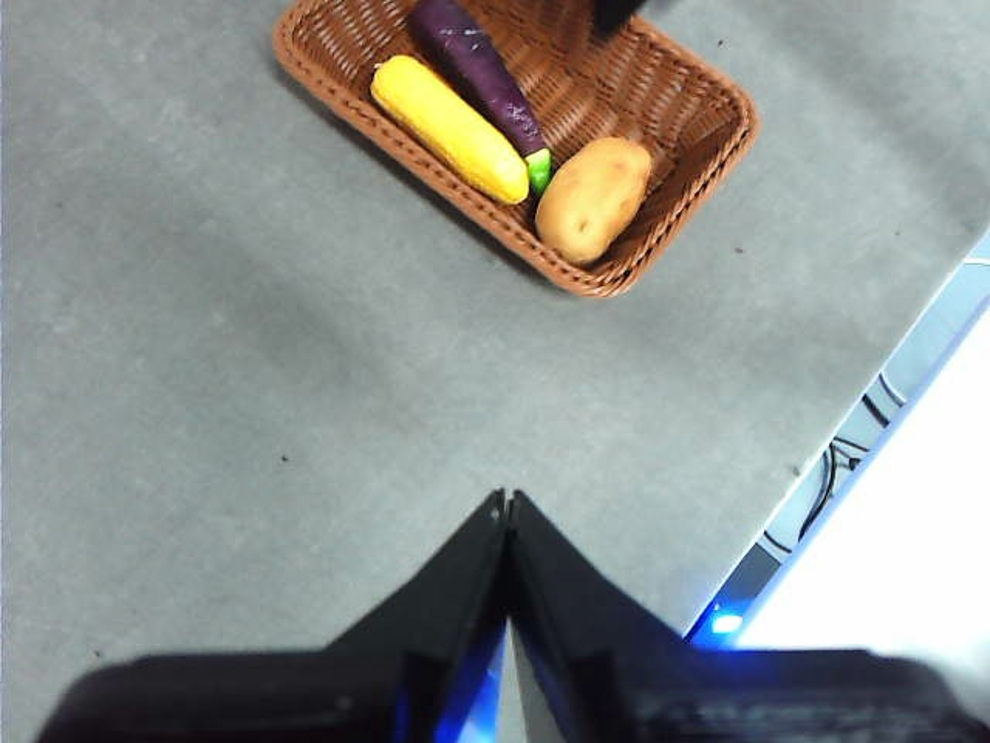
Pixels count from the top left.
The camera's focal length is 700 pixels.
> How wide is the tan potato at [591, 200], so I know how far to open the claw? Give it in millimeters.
approximately 60 mm
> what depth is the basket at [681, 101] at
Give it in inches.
approximately 19.6 in
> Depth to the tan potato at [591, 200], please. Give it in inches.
approximately 18.0 in
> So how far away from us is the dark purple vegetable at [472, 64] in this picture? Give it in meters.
approximately 0.477 m
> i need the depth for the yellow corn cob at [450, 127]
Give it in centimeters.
approximately 46.0 cm
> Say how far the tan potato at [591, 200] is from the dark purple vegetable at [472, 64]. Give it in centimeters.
approximately 12.6 cm
